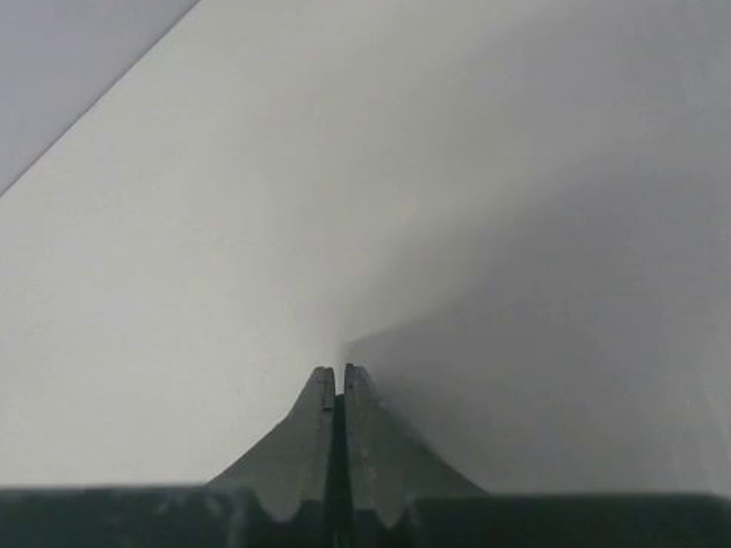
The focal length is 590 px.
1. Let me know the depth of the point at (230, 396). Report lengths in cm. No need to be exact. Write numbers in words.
Twenty centimetres.
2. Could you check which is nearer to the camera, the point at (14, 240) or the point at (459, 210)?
The point at (459, 210).
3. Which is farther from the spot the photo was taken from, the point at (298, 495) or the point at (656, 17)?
The point at (656, 17).
